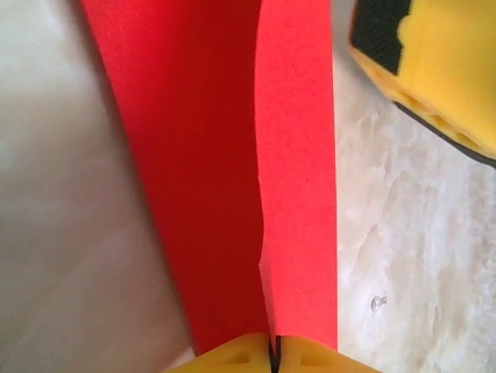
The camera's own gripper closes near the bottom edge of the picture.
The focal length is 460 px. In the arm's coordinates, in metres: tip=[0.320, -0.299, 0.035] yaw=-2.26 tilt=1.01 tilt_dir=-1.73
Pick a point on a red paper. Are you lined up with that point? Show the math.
Red paper: pixel (199, 119)
Going straight down, the gripper lands at: (227, 346)
Error right in the image ≈ -0.013 m
Error up in the image ≈ 0.049 m
Image right, in the arm's axes = (cos(yaw), sin(yaw)) = (cos(-2.26), sin(-2.26)) = (-0.636, -0.772)
Image up, in the arm's axes = (-sin(yaw), cos(yaw)) = (0.772, -0.636)
Move = error right × image right + error up × image up = -0.013 × (-0.636, -0.772) + 0.049 × (0.772, -0.636) = (0.046, -0.021) m
Goal = tip + move = (0.320, -0.299) + (0.046, -0.021) = (0.366, -0.320) m
Length of the move = √(0.046² + (-0.021)²) = 0.051 m
Lined up (within 0.02 m)? 0.051 ≥ 0.02, so no
